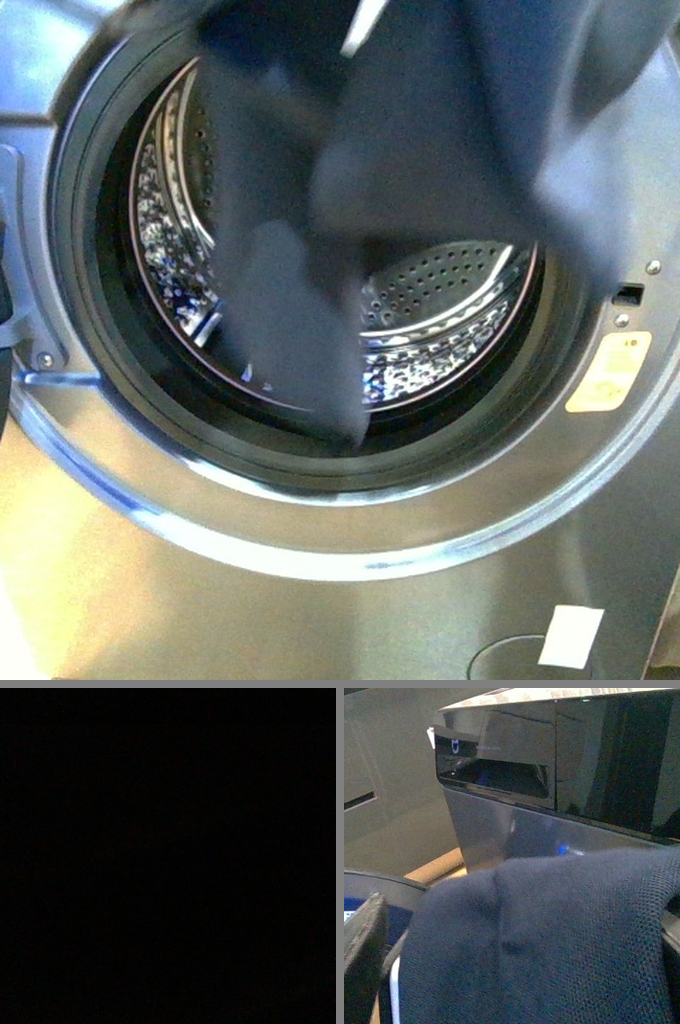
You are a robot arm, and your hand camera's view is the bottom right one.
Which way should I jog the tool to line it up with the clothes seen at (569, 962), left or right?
Right.
